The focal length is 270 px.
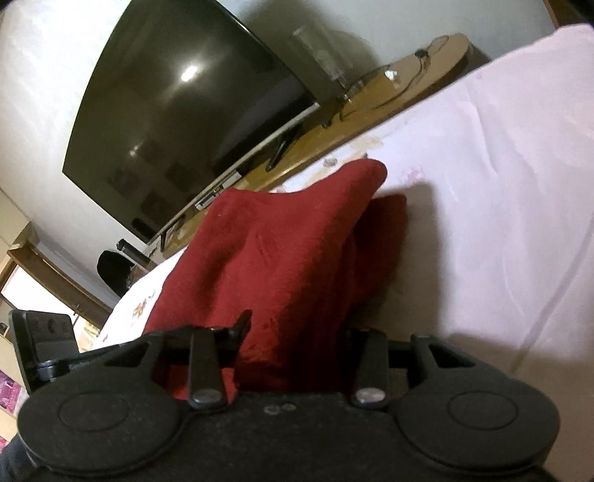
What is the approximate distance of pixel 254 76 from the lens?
693 millimetres

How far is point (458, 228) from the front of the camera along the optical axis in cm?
15.4

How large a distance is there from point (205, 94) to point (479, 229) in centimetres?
87.2

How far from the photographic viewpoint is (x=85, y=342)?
2.57 meters

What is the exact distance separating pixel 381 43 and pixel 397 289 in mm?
996

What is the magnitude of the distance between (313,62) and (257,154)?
383 millimetres

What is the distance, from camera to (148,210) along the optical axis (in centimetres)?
119.5

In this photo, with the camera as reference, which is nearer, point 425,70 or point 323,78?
point 425,70

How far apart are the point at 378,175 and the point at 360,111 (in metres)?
0.62

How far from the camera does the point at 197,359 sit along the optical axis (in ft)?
0.25

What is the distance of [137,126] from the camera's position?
85.6 cm

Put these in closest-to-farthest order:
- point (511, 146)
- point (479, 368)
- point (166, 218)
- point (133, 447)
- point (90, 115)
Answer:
point (133, 447), point (479, 368), point (511, 146), point (90, 115), point (166, 218)

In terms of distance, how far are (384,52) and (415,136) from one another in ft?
2.71

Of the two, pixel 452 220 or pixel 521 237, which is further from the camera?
pixel 452 220

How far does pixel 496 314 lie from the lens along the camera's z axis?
108 mm

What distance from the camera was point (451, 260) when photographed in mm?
146

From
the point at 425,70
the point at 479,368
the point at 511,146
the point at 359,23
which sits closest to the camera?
the point at 479,368

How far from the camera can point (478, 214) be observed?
0.15 meters

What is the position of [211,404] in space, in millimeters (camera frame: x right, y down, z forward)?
(-18, 33, 55)

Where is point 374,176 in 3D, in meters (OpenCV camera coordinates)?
(0.049, -0.046, 0.155)

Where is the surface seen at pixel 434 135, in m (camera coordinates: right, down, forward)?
(0.136, -0.113, 0.223)

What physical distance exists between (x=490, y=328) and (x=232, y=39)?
33.67 inches

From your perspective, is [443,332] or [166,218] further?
[166,218]
